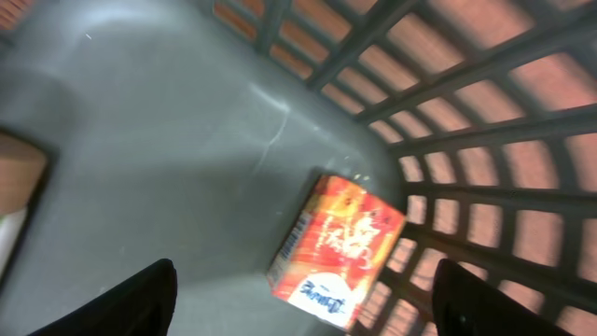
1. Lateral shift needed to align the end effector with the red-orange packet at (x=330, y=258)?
right 1.8 centimeters
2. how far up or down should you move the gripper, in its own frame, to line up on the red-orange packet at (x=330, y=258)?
down 4.7 centimeters
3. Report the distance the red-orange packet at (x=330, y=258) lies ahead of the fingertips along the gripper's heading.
approximately 6.0 centimeters
